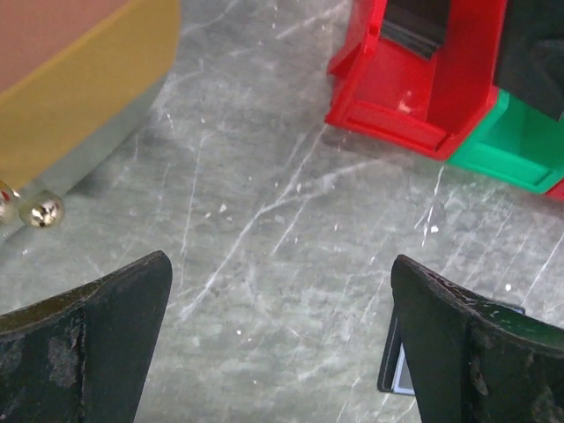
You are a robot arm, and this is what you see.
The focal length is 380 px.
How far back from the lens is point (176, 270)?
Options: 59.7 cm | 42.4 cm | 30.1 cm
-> 30.1 cm
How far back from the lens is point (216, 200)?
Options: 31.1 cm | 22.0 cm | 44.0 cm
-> 31.1 cm
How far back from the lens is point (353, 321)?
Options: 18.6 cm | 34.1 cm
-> 34.1 cm
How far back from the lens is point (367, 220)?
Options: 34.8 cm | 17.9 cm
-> 34.8 cm
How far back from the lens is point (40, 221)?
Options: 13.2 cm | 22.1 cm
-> 22.1 cm
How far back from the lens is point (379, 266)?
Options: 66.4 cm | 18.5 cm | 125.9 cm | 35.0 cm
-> 35.0 cm
